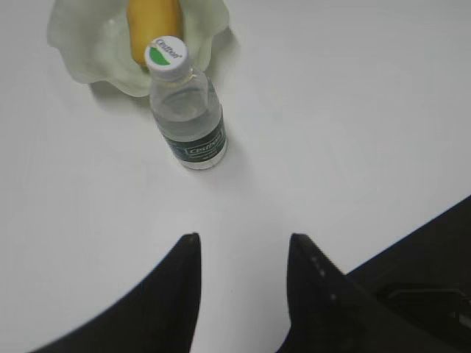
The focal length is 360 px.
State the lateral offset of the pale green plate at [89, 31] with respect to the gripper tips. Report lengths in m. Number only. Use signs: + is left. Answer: 0.193
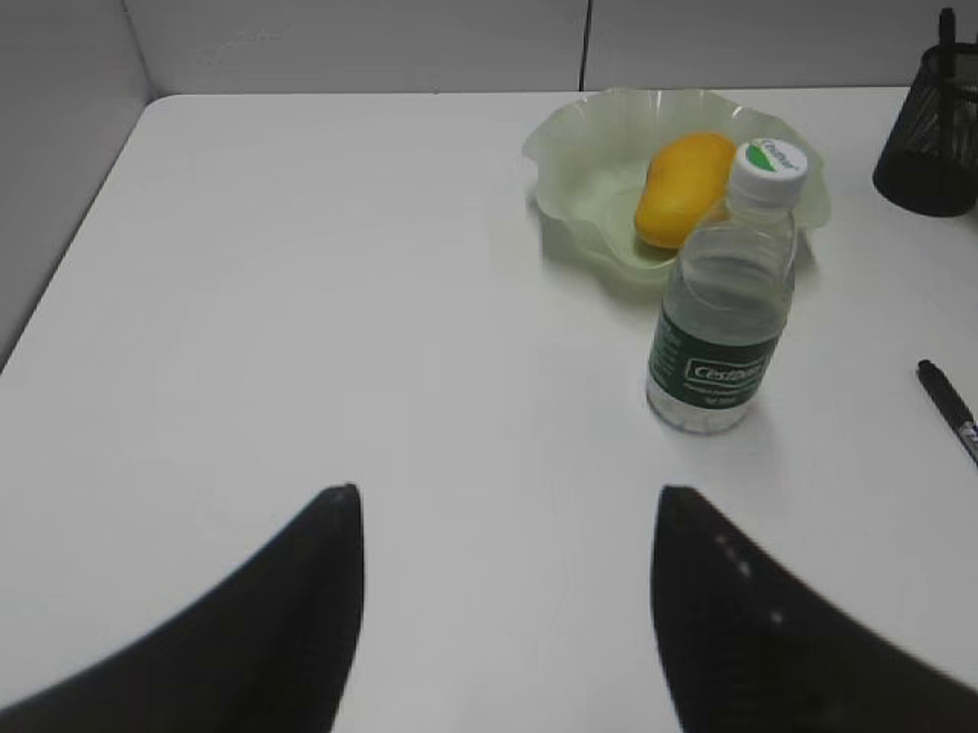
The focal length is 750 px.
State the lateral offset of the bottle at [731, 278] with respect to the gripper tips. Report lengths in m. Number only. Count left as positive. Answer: -0.110
